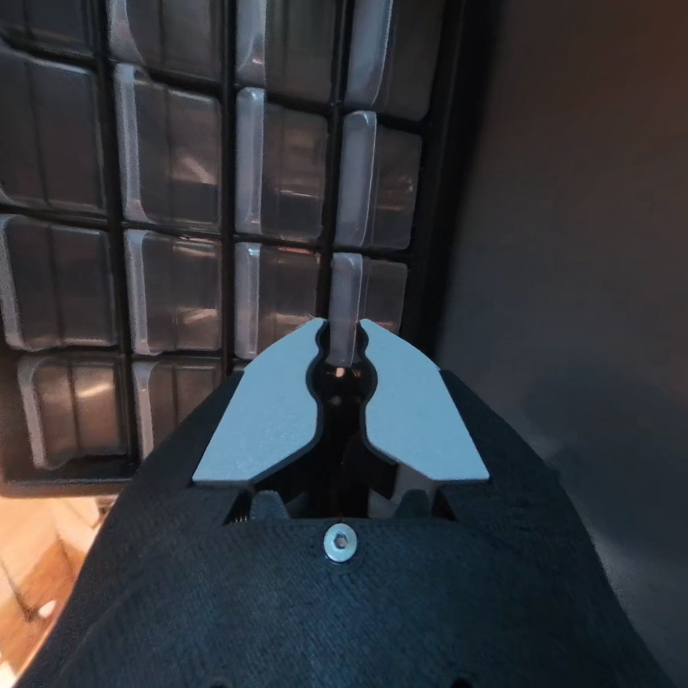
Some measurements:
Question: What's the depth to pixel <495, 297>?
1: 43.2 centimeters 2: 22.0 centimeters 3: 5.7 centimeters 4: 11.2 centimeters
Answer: 4

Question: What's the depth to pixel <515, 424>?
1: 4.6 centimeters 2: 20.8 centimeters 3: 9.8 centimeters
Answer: 3

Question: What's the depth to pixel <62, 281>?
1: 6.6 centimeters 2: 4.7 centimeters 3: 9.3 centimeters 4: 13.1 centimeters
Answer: 4

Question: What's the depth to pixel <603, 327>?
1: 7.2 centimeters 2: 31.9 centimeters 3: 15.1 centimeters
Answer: 1

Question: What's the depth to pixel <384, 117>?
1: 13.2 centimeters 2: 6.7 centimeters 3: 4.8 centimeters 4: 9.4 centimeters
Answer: 1

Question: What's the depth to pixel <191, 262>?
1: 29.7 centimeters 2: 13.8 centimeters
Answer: 2

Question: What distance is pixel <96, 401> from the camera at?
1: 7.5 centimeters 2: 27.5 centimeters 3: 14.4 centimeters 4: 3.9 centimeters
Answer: 3

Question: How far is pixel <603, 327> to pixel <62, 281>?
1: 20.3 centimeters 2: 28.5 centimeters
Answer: 1

